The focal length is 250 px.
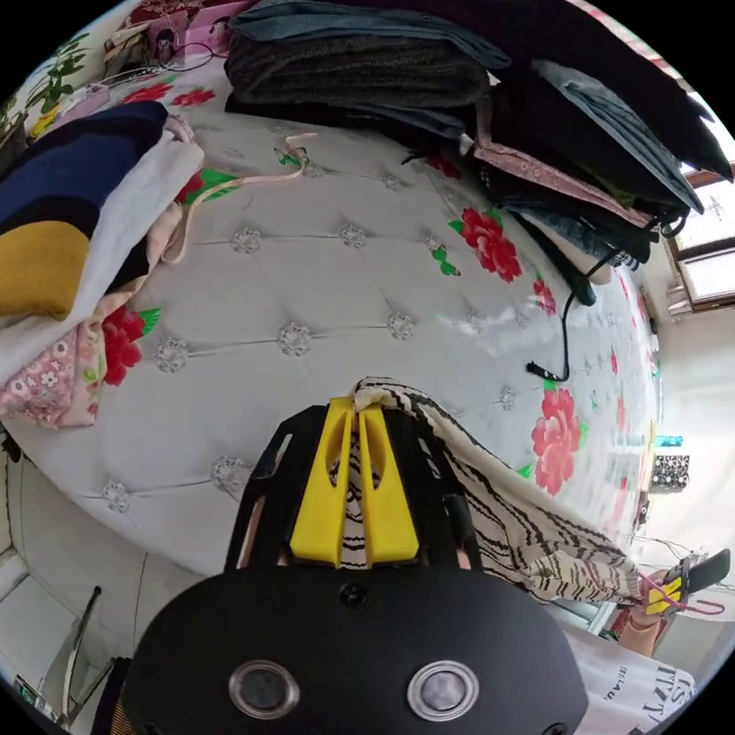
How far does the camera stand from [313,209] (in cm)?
28.4

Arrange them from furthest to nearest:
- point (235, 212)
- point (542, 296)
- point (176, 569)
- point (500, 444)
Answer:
point (542, 296), point (500, 444), point (235, 212), point (176, 569)

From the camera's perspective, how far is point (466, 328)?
34.1 centimetres

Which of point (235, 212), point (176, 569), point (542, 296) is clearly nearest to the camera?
point (176, 569)

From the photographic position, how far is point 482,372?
0.340 metres

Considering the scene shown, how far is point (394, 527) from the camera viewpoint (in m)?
0.061

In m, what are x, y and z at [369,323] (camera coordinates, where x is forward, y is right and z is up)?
(0.286, 0.003, 0.050)

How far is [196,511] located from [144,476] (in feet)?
0.204

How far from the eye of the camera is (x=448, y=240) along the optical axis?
14.25 inches

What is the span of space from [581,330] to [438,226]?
0.477 meters

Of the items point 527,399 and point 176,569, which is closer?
point 176,569

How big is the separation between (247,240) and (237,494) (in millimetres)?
267

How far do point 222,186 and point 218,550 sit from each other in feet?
1.342

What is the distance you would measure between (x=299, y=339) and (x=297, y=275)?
0.073m

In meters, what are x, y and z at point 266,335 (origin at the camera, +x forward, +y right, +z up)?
(0.241, -0.100, 0.034)

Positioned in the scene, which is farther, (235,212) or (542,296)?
(542,296)

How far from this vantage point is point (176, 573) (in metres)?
0.155

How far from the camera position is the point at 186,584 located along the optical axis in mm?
157

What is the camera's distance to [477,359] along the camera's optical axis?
1.118 feet

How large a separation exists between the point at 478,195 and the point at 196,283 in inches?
20.58

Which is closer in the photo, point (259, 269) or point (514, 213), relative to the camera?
point (259, 269)

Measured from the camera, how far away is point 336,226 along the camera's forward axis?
292mm

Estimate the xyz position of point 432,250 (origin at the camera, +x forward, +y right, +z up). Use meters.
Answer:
(0.344, 0.094, 0.170)
